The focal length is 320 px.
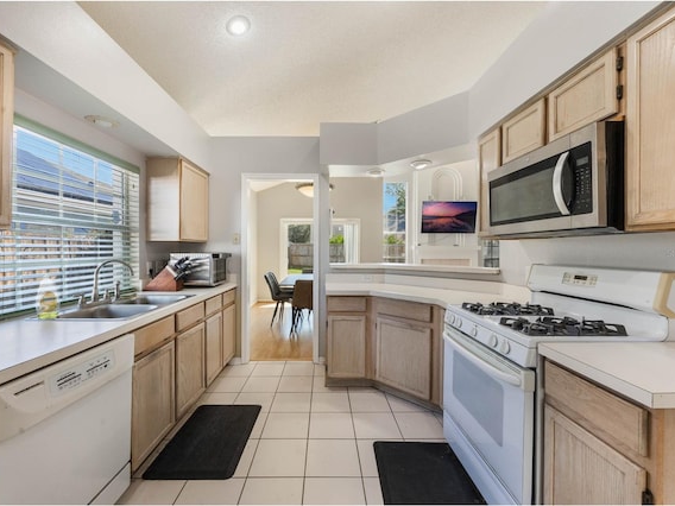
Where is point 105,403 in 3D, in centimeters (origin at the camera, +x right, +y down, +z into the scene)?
(-98, 63, 131)

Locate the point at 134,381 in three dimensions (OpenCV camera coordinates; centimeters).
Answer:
(-100, 64, 154)

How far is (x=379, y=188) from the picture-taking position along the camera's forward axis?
6609 millimetres

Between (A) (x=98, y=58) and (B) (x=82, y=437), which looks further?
(A) (x=98, y=58)

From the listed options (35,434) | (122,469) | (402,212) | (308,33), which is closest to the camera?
(35,434)

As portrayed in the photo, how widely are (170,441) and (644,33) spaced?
3.02m

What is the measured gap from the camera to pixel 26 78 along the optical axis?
1.44 meters

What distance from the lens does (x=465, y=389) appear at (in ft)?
5.51

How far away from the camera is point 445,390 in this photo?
1.95 m

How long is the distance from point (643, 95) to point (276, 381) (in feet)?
9.64

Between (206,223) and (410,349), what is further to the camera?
(206,223)

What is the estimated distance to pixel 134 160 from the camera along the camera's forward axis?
2.58 m

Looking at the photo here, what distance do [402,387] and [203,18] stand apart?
2936mm

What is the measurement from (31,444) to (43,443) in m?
0.05

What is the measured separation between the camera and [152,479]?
1.62 meters

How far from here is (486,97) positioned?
7.16 ft

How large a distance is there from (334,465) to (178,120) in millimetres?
2732

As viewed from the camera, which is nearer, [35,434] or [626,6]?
[35,434]

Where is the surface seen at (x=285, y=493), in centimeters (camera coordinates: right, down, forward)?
(-26, 118, 154)

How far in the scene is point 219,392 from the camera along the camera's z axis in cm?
264

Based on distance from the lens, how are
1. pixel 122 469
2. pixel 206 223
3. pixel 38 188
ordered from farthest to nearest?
pixel 206 223 → pixel 38 188 → pixel 122 469

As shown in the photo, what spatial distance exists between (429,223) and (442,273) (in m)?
2.46

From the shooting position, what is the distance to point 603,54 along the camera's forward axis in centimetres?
134
